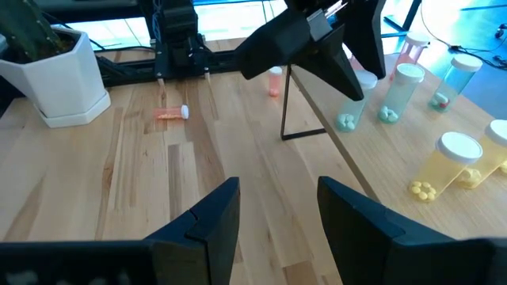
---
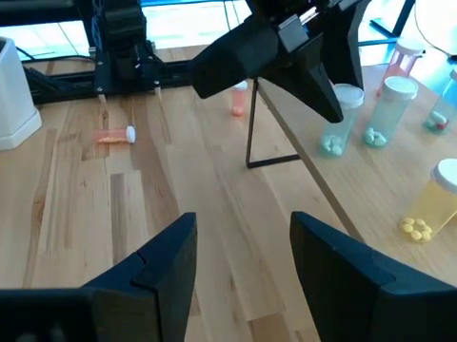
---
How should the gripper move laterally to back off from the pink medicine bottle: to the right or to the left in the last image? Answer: Left
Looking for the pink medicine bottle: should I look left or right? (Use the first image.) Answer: Right
